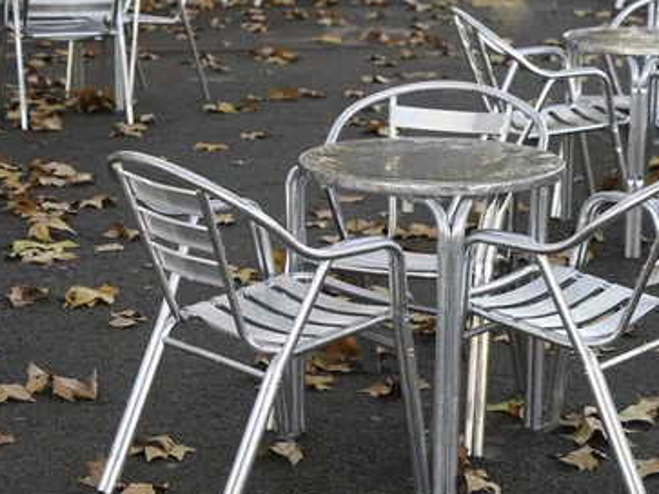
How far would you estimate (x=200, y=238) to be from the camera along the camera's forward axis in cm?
439

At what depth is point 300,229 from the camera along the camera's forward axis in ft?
16.4

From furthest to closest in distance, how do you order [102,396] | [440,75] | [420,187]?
[440,75] > [102,396] > [420,187]

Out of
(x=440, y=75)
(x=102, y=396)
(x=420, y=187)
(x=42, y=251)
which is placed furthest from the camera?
(x=440, y=75)

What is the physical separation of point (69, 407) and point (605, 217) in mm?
1966

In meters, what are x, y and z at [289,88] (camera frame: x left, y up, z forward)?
(0.24, 0.96, 10.95)

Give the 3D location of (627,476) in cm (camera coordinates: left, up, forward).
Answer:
(-73, -56, 444)

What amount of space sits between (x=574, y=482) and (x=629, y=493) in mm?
436

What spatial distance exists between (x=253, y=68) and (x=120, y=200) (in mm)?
3980

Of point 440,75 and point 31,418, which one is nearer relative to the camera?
point 31,418

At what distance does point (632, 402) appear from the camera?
5.52 m

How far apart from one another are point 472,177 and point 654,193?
611mm

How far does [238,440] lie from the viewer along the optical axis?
519cm

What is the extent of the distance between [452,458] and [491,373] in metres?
1.17

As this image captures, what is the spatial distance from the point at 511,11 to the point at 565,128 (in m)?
7.57

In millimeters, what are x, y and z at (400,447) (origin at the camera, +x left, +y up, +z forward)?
(-201, -569, 5142)

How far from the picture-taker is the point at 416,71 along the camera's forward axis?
1193 centimetres

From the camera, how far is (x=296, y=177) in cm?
497

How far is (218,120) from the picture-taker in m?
10.1

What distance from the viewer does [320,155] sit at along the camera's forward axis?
16.4 feet

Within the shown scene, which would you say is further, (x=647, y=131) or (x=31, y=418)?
(x=647, y=131)

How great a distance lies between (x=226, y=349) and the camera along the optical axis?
6.06 metres
